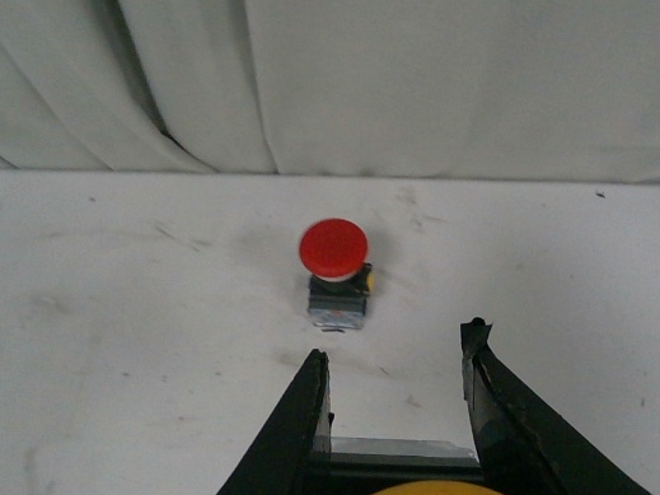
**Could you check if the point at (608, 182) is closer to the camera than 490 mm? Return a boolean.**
true

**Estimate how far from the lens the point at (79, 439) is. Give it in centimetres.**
29.6 cm

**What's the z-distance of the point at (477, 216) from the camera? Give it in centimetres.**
37.1 cm

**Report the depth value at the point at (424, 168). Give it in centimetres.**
37.8 cm

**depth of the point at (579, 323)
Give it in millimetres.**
320 mm

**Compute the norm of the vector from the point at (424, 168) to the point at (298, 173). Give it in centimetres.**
9.7 cm

